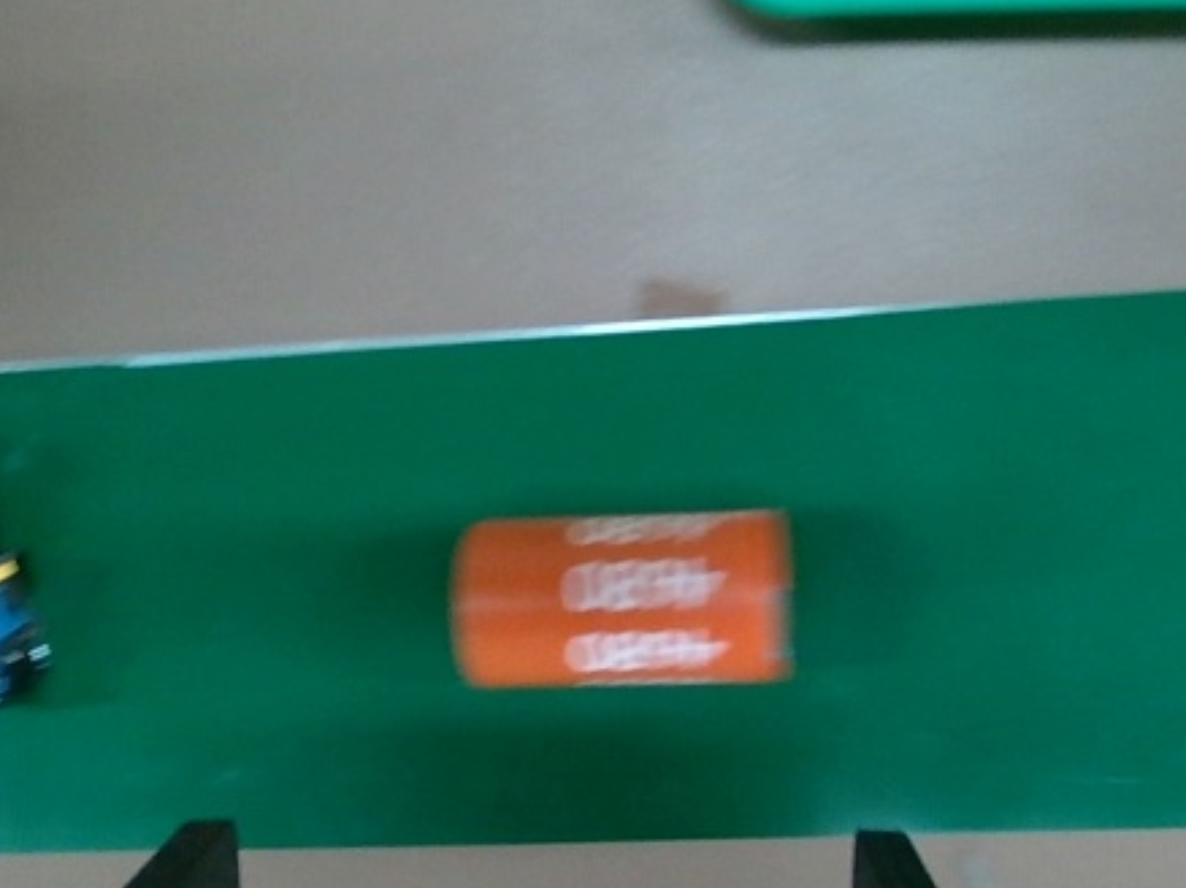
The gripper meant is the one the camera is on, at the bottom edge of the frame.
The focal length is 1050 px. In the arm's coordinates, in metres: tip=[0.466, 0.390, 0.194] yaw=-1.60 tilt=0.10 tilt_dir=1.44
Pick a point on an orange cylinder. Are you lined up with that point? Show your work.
Orange cylinder: at (559, 599)
Spot straight below the gripper: (615, 675)
Offset right in the picture ≈ -0.013 m
Offset up in the picture ≈ 0.020 m
Picture right, in the arm's axes = (cos(yaw), sin(yaw)) = (cos(-1.60), sin(-1.60)) = (-0.029, -1.000)
Picture up, in the arm's axes = (-sin(yaw), cos(yaw)) = (1.000, -0.029)
Move = offset right × picture right + offset up × picture up = -0.013 × (-0.029, -1.000) + 0.020 × (1.000, -0.029) = (0.020, 0.012) m
Target = tip + move = (0.466, 0.390) + (0.020, 0.012) = (0.486, 0.402) m
Length of the move = √(0.020² + 0.012²) = 0.023 m
Lined up (within 0.02 m)? 0.023 ≥ 0.02, so no
